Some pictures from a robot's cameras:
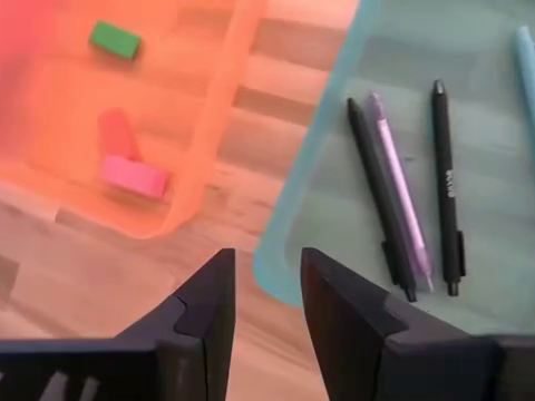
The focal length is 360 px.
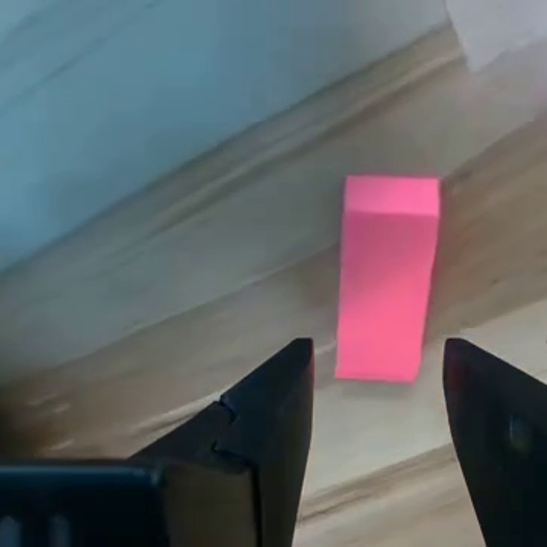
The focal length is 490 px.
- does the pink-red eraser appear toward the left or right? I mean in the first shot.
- Left.
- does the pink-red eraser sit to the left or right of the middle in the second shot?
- Right.
